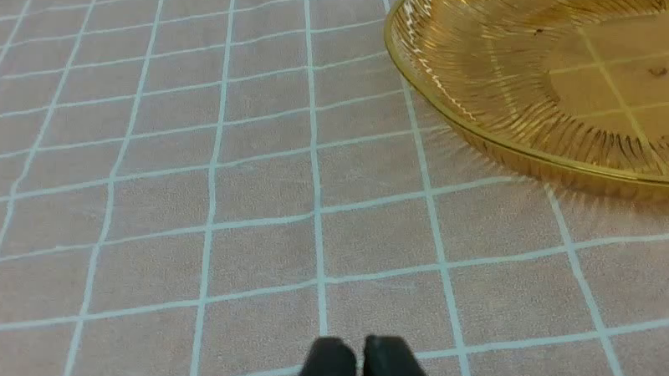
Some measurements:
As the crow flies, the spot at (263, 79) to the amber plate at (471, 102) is 11.4 cm.
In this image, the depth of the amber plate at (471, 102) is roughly 35.4 cm.
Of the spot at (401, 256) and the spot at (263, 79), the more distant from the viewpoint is the spot at (263, 79).
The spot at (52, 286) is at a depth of 31.2 cm.
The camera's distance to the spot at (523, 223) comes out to 29.7 cm.
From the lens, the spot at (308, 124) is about 36.8 cm away.
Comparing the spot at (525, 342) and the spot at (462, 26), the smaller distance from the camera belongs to the spot at (525, 342).
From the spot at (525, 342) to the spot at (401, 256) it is 6.0 cm.
